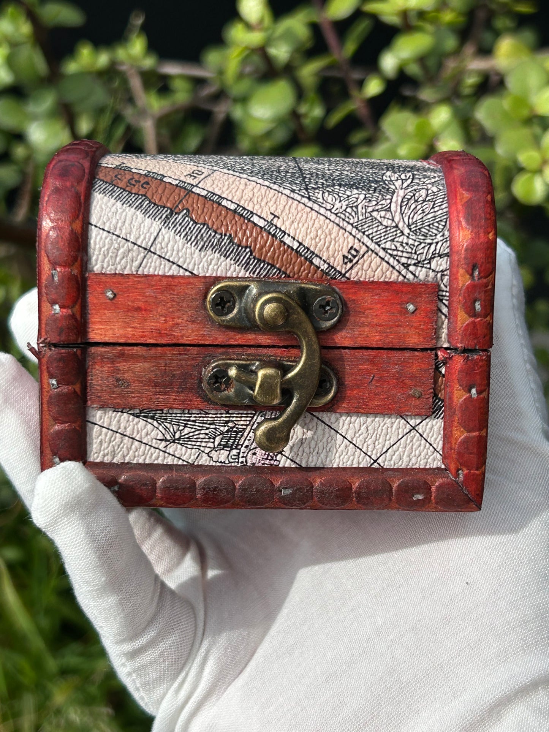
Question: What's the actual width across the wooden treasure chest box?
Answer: Maybe 9.3 cm.

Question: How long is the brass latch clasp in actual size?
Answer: That's around 3.5 cm.

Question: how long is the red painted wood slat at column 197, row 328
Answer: It measures roughly 7.1 cm.

